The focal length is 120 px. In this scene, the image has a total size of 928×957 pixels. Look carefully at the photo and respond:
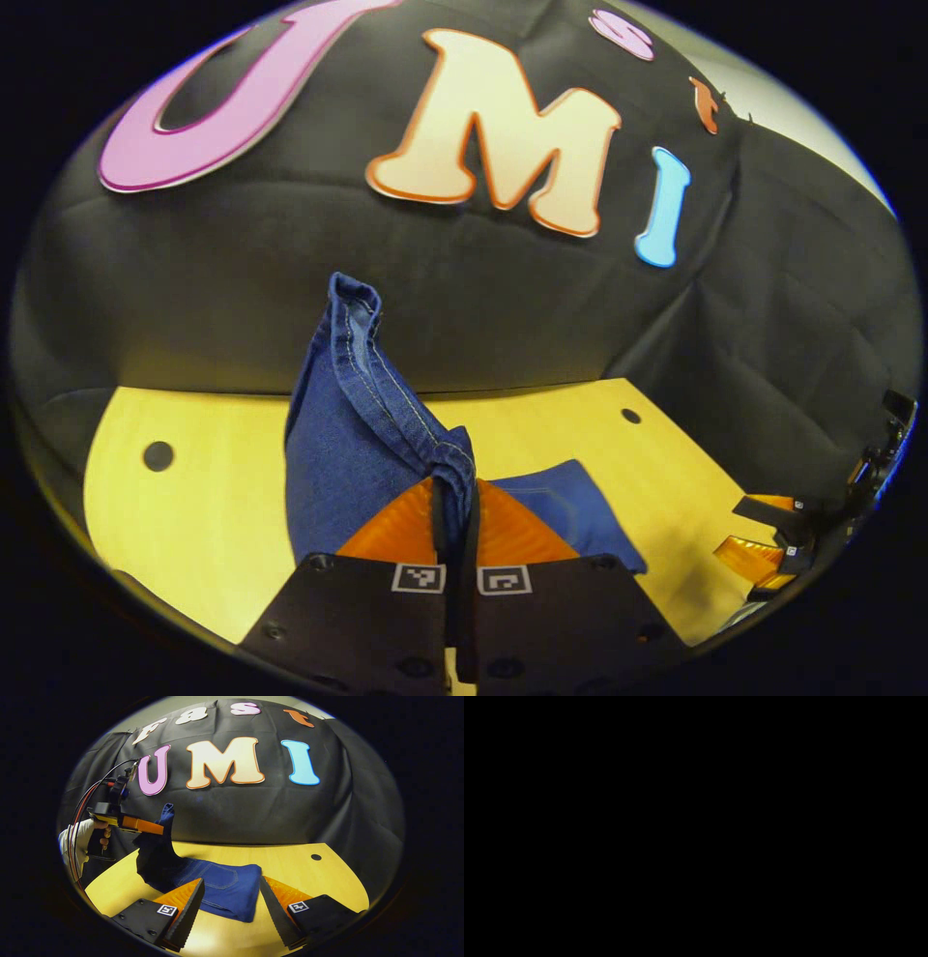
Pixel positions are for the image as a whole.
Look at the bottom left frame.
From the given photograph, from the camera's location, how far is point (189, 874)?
1.166 feet

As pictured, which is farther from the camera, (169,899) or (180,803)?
(180,803)

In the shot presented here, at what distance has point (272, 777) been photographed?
0.442 m

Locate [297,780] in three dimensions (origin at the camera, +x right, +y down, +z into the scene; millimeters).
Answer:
(291, -250, 420)

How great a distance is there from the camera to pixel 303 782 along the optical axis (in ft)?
1.368

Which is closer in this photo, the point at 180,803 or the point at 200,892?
the point at 200,892

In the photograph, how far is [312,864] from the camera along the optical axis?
37.7 cm

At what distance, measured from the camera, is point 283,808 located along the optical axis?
0.482 meters

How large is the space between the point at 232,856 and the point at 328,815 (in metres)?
0.556

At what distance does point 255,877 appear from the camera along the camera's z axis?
0.330 metres

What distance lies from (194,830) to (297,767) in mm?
633

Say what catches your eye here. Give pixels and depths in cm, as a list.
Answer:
- jeans [221,884]: 31.2 cm

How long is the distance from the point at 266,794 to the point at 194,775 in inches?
13.63

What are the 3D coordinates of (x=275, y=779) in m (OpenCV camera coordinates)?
(0.187, -0.246, 0.444)

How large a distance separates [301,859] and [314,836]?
198mm

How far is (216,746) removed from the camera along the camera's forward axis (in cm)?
41.8

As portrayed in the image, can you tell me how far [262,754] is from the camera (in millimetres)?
415

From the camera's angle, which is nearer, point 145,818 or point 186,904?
point 186,904
